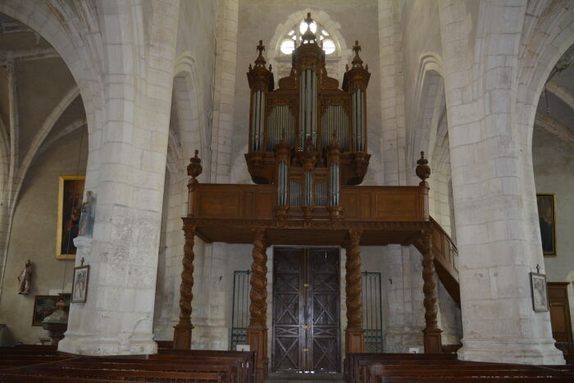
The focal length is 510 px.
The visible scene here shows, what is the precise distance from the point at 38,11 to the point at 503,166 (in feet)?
27.7

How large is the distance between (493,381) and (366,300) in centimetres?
903

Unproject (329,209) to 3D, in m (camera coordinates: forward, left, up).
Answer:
(10.46, -0.87, -0.37)

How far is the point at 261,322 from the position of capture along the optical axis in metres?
10.3

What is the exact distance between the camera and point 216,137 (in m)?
13.8

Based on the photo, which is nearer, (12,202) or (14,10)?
(14,10)

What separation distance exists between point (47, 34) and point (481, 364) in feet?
29.7

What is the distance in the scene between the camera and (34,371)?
16.3 ft

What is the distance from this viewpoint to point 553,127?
15273mm

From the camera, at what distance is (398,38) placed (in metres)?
14.4

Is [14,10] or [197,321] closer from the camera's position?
[14,10]

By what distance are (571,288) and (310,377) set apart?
849 centimetres

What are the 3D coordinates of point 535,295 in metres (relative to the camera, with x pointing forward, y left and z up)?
(7.45, -3.63, -1.52)

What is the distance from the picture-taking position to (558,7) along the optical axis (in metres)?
8.98

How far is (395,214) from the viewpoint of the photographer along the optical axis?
10680mm

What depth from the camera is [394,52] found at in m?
14.3

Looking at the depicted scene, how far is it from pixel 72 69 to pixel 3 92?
6.66 meters

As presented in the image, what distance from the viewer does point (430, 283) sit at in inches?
412

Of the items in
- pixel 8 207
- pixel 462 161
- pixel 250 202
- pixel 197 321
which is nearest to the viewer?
pixel 462 161

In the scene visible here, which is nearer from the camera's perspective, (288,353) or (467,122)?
(467,122)

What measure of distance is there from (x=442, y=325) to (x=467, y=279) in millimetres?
5523

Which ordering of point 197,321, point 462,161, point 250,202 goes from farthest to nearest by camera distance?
point 197,321
point 250,202
point 462,161

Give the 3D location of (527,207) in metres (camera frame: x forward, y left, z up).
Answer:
(8.26, -3.90, -0.27)
